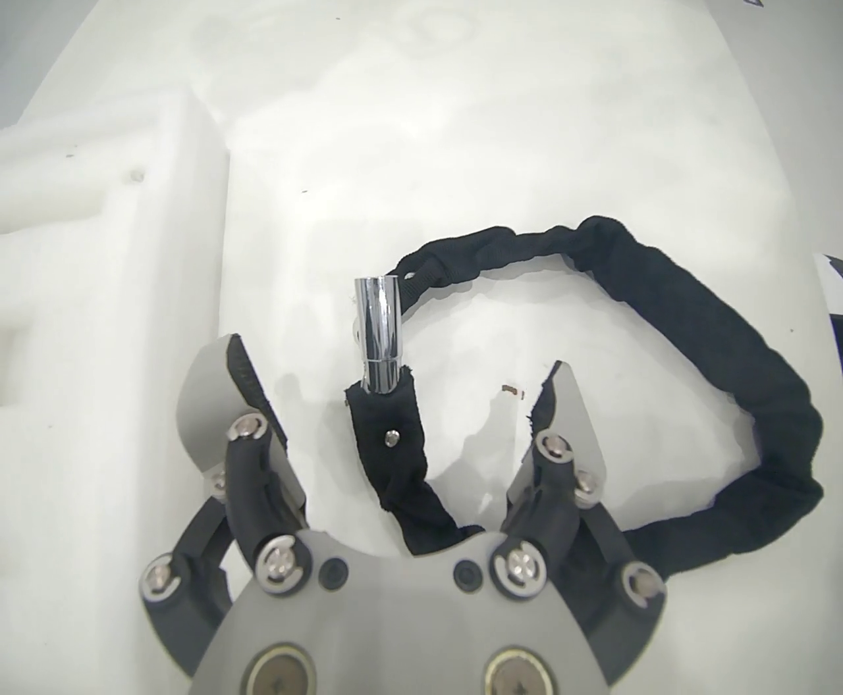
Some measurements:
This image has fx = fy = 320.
What's the actual width across the chrome cylinder? Roughly is fine. Write numbers in words. eighteen millimetres
Distance from the lock at pixel (726, 342) to the chrome cylinder at pixel (377, 328)? Roughly is fine. Write numbers in words. one hundred sixty-three millimetres
What does the chrome cylinder measure lengthwise? Roughly is fine. Write numbers in words. forty-seven millimetres
